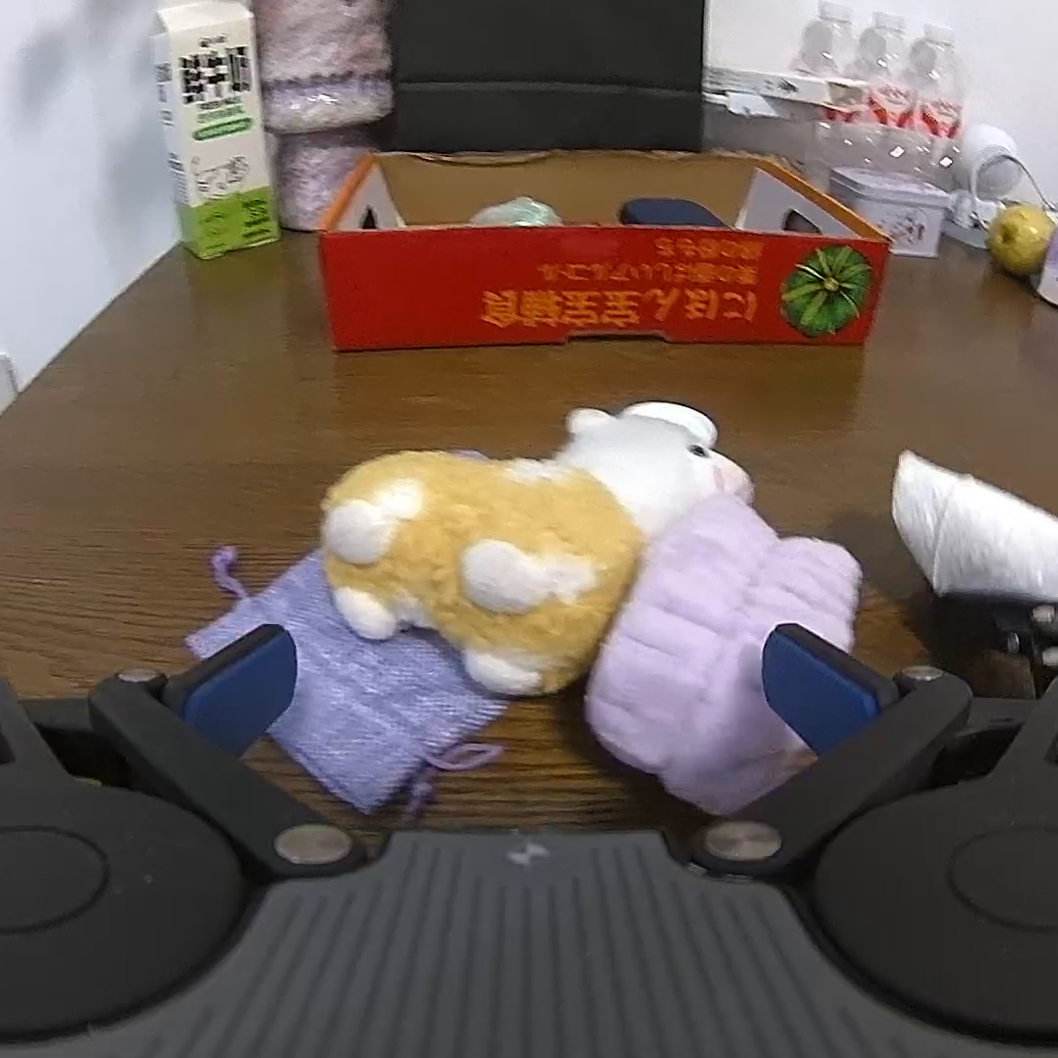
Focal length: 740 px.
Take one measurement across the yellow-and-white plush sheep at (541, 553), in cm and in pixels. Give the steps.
Real size ≈ 6.6 cm
Opposite edges: (519, 458), (571, 683)
Size in pixels = sqrt((571 - 519)^2 + (683 - 458)^2) = 231 px
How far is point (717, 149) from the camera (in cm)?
59.8
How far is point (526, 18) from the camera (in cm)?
51.8
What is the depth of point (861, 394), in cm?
37.6
